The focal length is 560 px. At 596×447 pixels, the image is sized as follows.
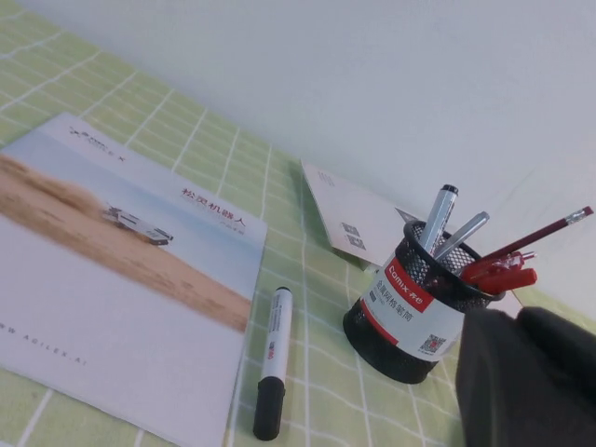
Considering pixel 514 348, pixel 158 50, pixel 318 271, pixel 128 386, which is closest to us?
pixel 514 348

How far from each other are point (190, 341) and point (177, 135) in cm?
32.2

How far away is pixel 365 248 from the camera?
0.58m

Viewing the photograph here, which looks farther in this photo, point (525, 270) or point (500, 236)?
point (500, 236)

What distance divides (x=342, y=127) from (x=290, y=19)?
152 mm

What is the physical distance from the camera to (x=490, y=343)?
0.10m

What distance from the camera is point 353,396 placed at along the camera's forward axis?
39.5 centimetres

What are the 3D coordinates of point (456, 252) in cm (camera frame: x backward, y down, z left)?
(-45.1, 1.7, -13.1)

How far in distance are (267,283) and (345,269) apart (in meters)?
0.12

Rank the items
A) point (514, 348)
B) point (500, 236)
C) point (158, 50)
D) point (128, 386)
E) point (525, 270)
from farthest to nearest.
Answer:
point (500, 236)
point (158, 50)
point (525, 270)
point (128, 386)
point (514, 348)

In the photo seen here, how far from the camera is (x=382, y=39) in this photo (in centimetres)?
69.9

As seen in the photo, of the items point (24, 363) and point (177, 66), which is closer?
point (24, 363)

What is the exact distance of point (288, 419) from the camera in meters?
0.34

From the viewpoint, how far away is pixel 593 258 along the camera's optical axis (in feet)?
2.69

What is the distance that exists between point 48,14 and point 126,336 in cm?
55.5

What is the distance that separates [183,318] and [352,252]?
231 millimetres

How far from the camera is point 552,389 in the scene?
0.08m

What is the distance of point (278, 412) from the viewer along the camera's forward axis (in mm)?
325

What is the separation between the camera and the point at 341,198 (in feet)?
2.22

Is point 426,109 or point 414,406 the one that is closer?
point 414,406

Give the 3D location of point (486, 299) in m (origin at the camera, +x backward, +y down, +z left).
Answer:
(-0.405, 0.049, -0.138)

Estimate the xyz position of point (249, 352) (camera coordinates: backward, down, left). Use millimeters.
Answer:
(-374, 81, 29)

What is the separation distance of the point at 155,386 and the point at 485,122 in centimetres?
58.6
